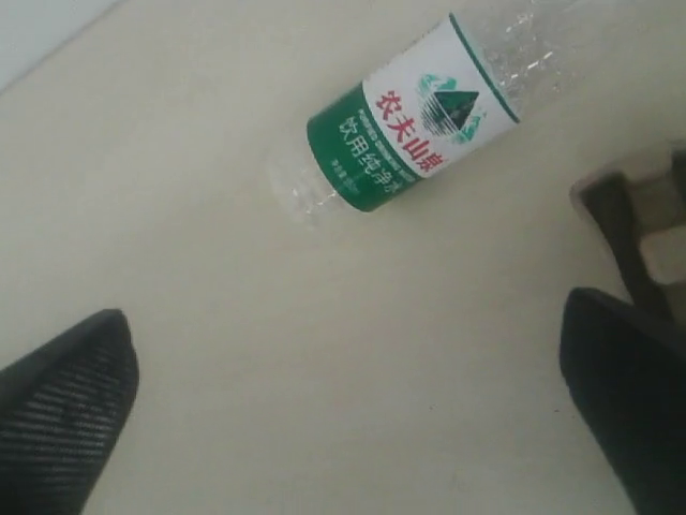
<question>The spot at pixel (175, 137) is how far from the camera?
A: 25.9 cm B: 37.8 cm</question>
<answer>B: 37.8 cm</answer>
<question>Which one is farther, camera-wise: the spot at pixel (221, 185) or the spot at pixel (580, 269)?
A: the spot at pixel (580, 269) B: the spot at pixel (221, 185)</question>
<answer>B: the spot at pixel (221, 185)</answer>
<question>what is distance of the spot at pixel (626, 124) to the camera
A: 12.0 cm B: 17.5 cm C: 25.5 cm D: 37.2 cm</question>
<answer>C: 25.5 cm</answer>
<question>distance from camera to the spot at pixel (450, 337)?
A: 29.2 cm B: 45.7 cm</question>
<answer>A: 29.2 cm</answer>
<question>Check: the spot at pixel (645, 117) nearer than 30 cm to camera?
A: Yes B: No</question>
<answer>A: Yes</answer>
